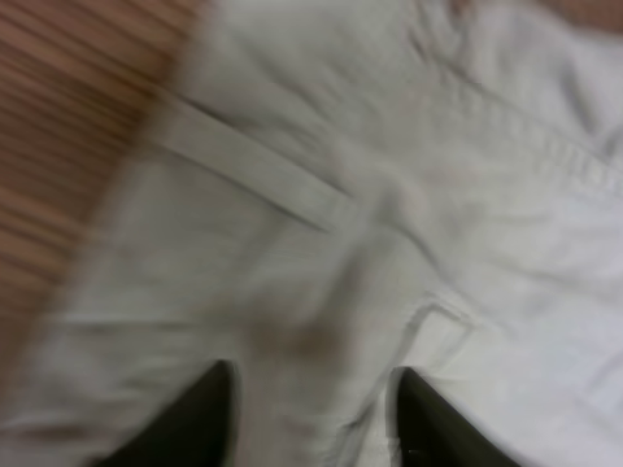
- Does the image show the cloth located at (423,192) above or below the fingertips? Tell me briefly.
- In the image, the cloth located at (423,192) is above the fingertips.
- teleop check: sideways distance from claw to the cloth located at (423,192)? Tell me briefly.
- Something like 40 mm to the right.
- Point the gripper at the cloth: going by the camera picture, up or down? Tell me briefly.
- Up, in the image.
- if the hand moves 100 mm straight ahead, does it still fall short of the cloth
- no
